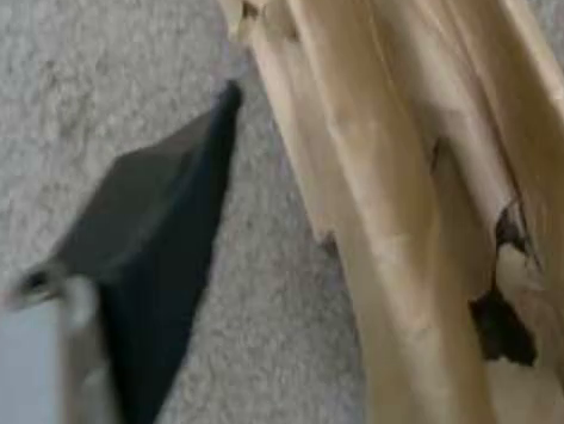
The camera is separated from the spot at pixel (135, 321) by 4 inches.
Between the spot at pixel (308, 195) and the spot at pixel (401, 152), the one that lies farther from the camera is the spot at pixel (308, 195).
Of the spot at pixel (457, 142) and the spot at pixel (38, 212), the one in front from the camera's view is the spot at pixel (457, 142).
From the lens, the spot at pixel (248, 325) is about 6 inches away.
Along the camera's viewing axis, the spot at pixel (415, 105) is 5 inches out.
